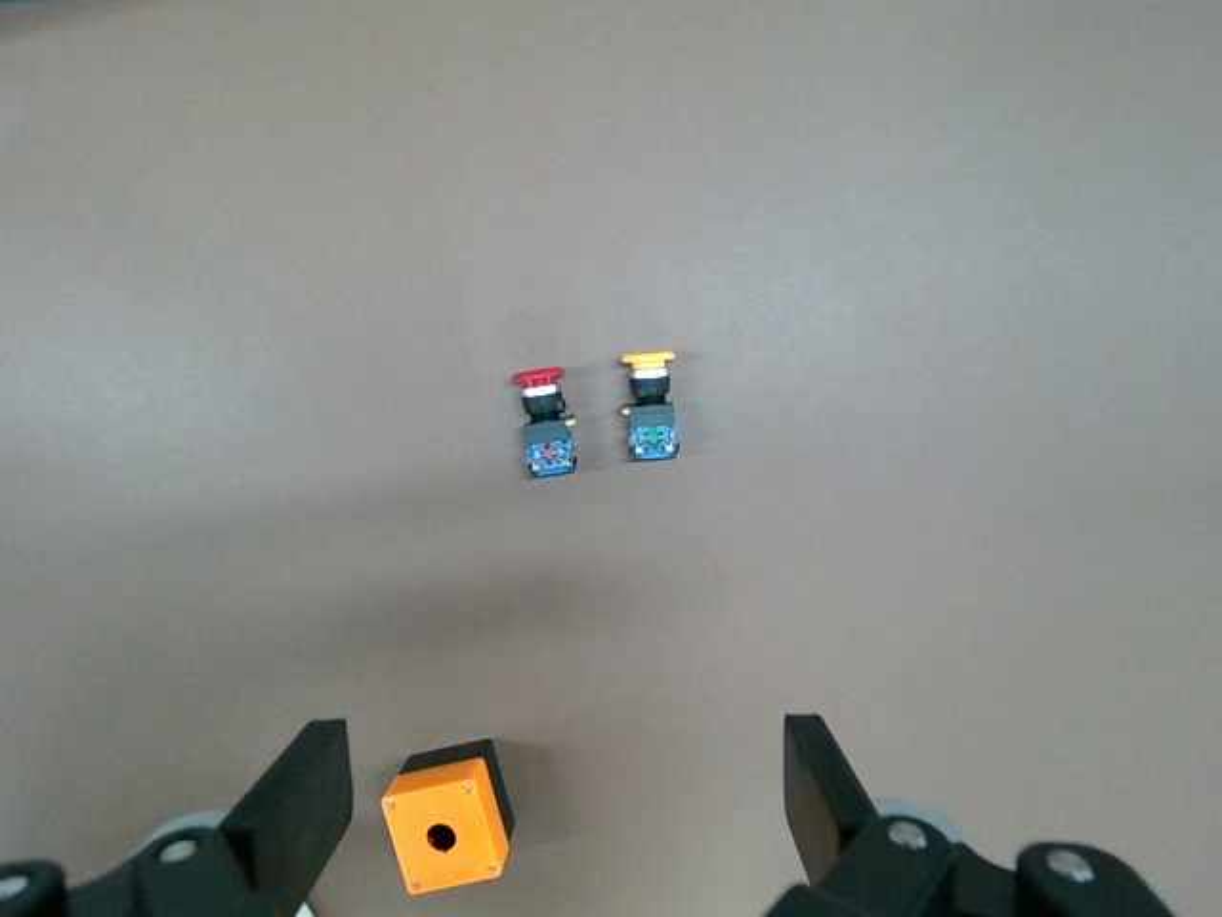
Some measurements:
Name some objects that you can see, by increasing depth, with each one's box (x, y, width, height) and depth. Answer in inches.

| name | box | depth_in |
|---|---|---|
| blue toy figure | [621, 352, 59, 108] | 20.8 |
| orange and black box | [382, 739, 132, 155] | 20.9 |
| blue toy figure | [512, 367, 65, 111] | 21.0 |

